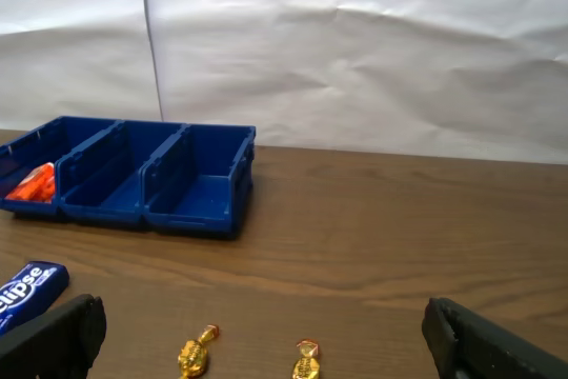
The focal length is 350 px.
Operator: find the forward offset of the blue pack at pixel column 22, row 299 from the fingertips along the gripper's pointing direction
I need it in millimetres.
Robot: 131
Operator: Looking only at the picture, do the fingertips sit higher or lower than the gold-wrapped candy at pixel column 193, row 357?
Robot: higher
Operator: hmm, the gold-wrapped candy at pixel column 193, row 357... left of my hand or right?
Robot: left
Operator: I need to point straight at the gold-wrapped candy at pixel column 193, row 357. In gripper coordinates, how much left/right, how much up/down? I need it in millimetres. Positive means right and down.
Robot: (-58, 155)
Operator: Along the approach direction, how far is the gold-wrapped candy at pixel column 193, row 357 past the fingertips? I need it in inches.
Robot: 3.7
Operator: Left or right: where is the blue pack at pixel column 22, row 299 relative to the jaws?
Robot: left
